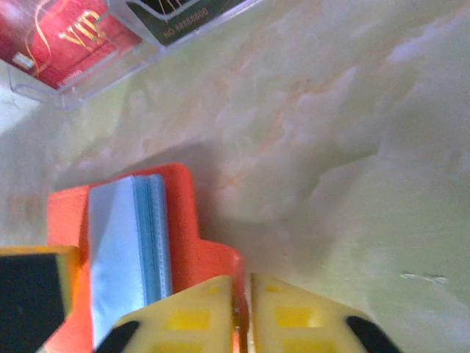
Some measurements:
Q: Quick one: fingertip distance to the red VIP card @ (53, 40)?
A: 16 cm
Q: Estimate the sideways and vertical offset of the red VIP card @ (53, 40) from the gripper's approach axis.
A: 10 cm left and 8 cm up
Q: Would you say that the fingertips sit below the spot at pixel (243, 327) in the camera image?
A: no
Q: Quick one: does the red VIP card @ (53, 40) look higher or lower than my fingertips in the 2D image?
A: higher
